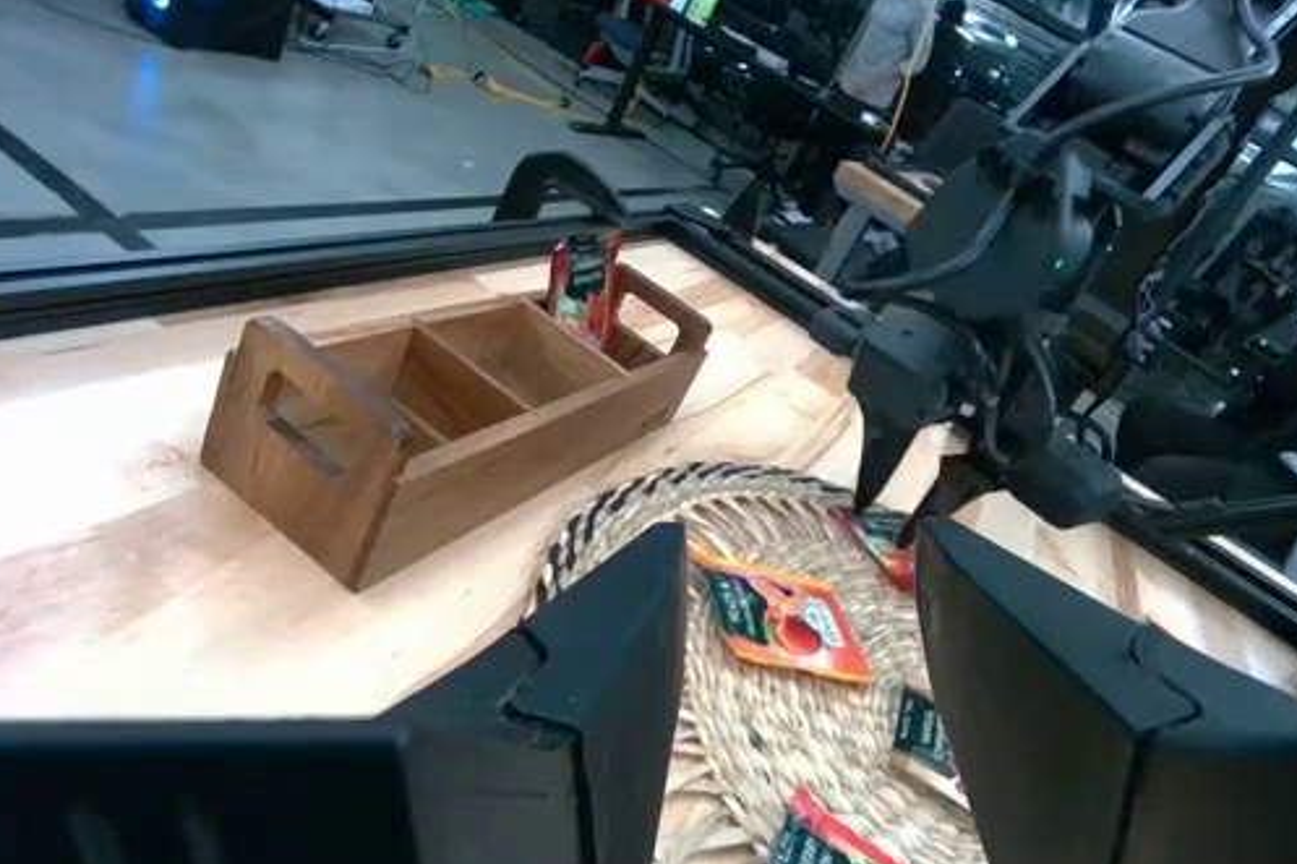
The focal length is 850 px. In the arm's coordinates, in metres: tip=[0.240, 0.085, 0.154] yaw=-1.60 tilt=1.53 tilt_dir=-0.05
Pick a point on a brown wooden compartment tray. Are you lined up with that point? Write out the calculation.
Brown wooden compartment tray: pixel (387, 434)
Where the gripper would land if it went straight down: below the picture
Error right in the picture ≈ -0.082 m
Error up in the picture ≈ 0.142 m
Picture right, in the arm's axes = (cos(yaw), sin(yaw)) = (cos(-1.60), sin(-1.60)) = (-0.029, -1.000)
Picture up, in the arm's axes = (-sin(yaw), cos(yaw)) = (1.000, -0.029)
Move = error right × picture right + error up × picture up = -0.082 × (-0.029, -1.000) + 0.142 × (1.000, -0.029) = (0.144, 0.078) m
Target = tip + move = (0.240, 0.085) + (0.144, 0.078) = (0.384, 0.163) m
Length of the move = √(0.144² + 0.078²) = 0.164 m
Lined up (within 0.02 m)? 0.164 ≥ 0.02, so no
